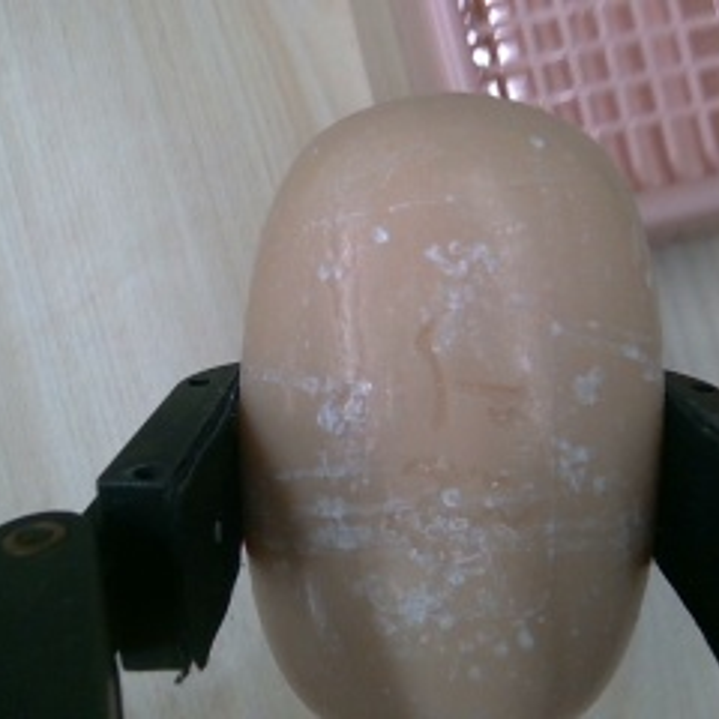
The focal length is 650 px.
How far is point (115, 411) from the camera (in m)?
0.16
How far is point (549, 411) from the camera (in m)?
0.07
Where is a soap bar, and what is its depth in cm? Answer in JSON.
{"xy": [453, 390], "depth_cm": 6.9}
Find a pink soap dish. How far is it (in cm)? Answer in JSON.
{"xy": [705, 82], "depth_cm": 15.0}
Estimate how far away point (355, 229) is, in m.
0.07
